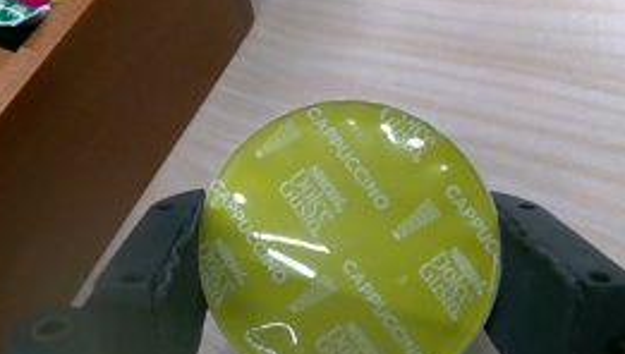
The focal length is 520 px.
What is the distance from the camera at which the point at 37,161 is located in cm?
10.5

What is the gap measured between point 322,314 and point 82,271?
0.079m

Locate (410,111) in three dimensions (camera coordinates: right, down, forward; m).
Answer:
(0.027, -0.018, 0.145)

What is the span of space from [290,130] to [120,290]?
0.037 m

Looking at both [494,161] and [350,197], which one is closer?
[350,197]

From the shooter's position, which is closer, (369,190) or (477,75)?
(369,190)

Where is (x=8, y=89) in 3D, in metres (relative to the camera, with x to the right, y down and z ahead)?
(-0.057, -0.016, 0.096)

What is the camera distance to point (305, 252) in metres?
0.080

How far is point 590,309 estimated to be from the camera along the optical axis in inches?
2.66

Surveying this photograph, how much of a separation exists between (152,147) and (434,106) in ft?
0.255

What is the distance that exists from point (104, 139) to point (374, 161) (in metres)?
0.071

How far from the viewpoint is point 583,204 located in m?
0.127

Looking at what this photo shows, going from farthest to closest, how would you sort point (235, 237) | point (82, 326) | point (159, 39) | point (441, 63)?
point (441, 63), point (159, 39), point (235, 237), point (82, 326)

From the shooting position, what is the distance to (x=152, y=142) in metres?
0.139

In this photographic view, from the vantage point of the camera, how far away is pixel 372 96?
149 mm

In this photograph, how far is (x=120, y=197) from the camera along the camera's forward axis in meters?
0.135

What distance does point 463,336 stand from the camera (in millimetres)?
79

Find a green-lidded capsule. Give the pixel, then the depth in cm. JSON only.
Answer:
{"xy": [350, 247], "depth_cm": 8.0}
